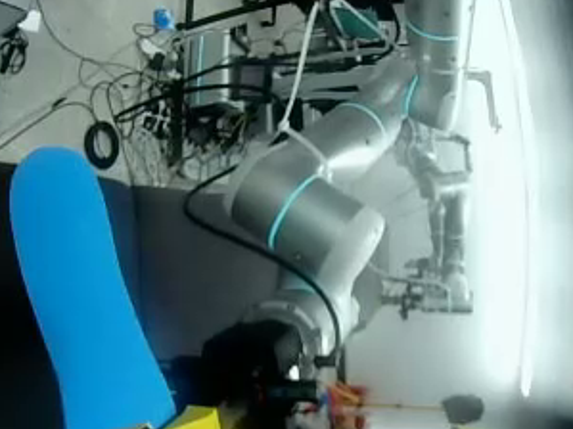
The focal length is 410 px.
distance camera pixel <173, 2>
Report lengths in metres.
1.977 metres
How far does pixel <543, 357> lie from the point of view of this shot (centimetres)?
385.1 centimetres
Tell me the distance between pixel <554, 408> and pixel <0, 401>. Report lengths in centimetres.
535.8 centimetres
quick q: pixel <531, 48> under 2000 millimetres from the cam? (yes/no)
no
